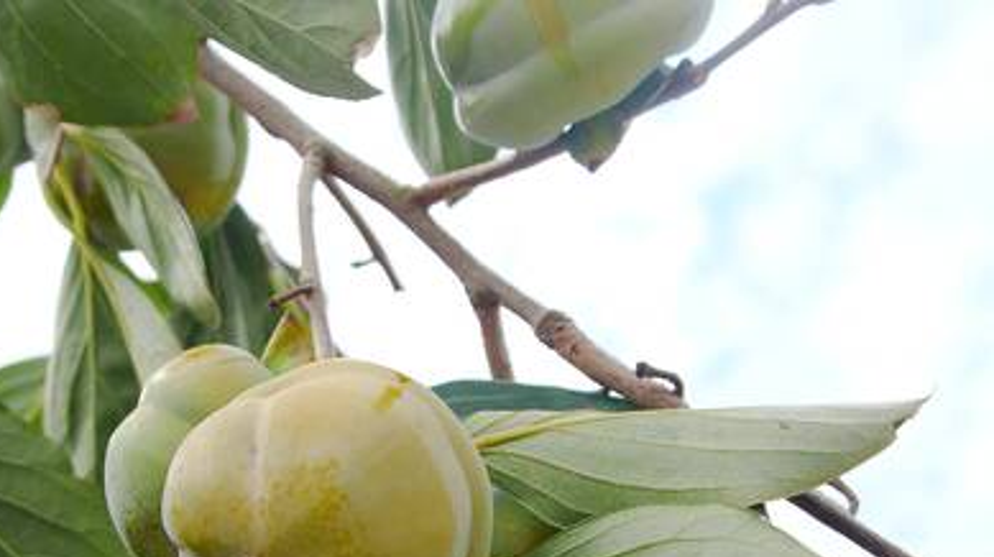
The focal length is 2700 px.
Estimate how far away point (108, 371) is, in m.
0.792
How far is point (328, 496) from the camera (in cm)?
49.0
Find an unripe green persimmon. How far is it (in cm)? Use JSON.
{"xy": [328, 522], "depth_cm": 48.9}
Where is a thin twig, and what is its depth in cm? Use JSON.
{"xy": [522, 300], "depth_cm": 59.8}
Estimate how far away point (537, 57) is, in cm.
57.5
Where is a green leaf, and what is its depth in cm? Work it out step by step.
Position in the image: (678, 453)
Endpoints: (489, 468), (893, 438)
Span in the image = sqrt((893 - 489)^2 + (468 - 438)^2) = 405 px
Actual span: about 8.4 cm
Depth = focal length * actual span / span in the image = 2700 * 8.4 / 405 = 56.0 cm
